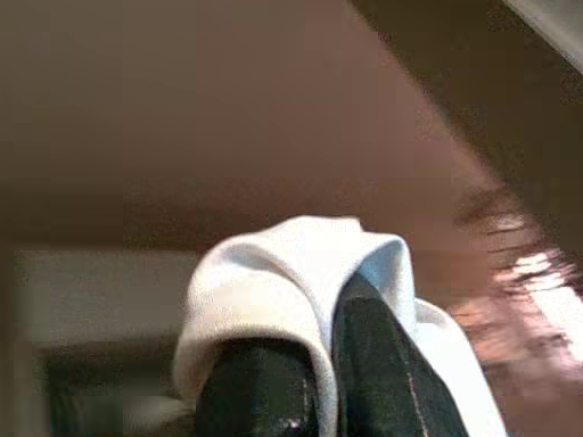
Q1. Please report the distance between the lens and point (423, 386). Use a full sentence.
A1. In camera coordinates, point (423, 386) has a depth of 6.1 cm.

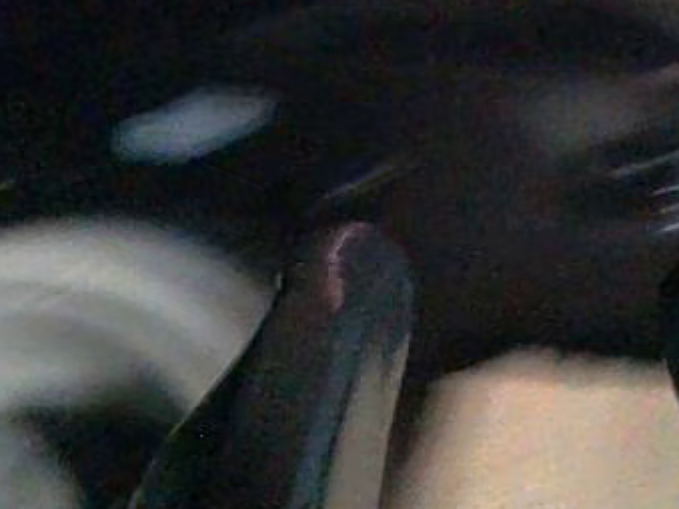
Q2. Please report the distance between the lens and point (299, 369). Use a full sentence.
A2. In camera coordinates, point (299, 369) has a depth of 7.2 cm.

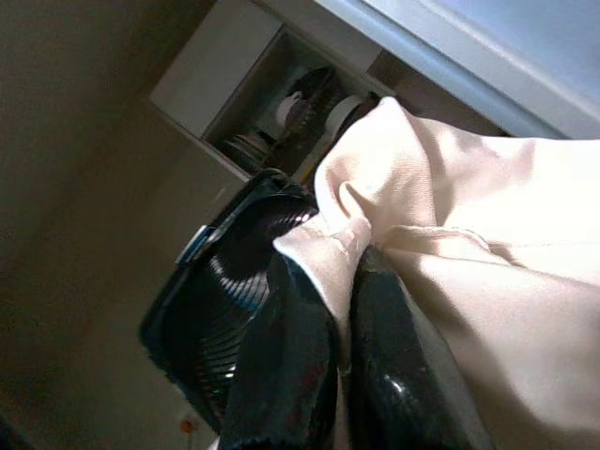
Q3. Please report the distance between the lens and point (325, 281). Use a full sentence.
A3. In camera coordinates, point (325, 281) has a depth of 6.9 cm.

